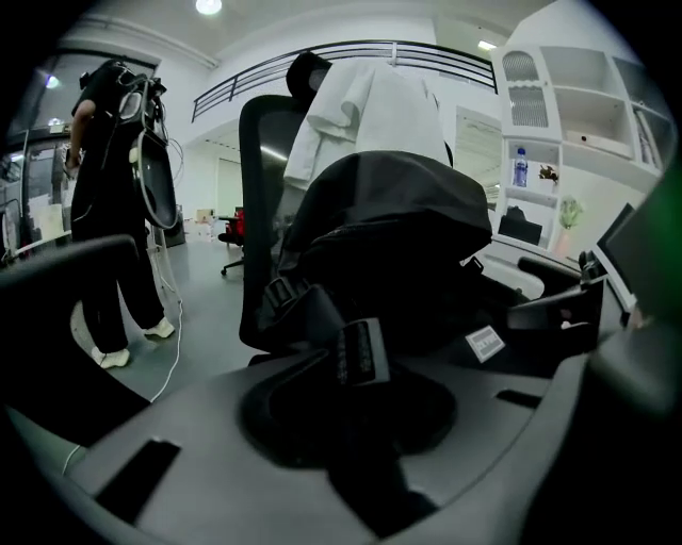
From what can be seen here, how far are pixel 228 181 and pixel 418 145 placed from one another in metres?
5.66

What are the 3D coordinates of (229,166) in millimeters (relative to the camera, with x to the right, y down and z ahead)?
(-3352, -3173, 3659)

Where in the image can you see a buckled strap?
(360, 348)

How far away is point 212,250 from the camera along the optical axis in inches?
95.46

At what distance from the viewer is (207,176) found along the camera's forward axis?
3.13 m

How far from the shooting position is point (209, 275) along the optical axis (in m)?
1.54

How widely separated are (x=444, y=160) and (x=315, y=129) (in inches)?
9.37

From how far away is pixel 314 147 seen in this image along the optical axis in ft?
0.74

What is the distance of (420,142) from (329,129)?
0.524 ft

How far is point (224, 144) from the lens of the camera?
10.111 ft

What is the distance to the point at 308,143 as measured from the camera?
221mm

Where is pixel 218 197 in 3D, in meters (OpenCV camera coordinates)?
(-3.562, -2.187, 3.700)

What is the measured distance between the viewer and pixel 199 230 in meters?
2.88

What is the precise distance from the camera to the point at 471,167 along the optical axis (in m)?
2.81

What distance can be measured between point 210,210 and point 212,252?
2.30 metres
